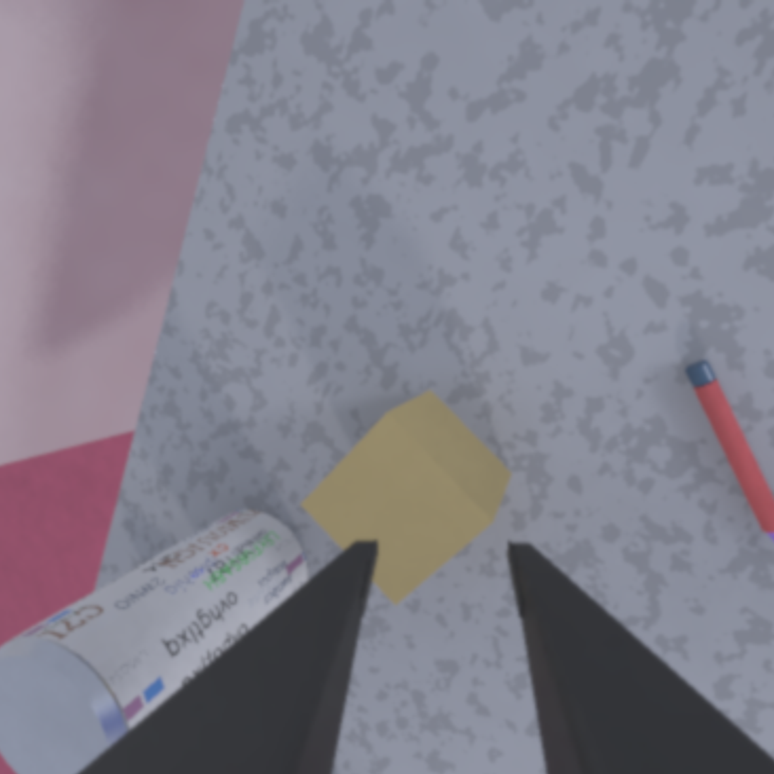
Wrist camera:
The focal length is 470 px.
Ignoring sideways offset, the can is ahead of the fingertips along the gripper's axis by 1.5 in.
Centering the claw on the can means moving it 4.5 in to the left and 2.7 in down.
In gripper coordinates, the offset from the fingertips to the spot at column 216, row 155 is 4.6 in to the left, 4.6 in up and 6.7 in forward.
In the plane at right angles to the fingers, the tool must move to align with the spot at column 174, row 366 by 6.1 in to the left and 0.2 in up.
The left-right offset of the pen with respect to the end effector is 4.8 in to the right.
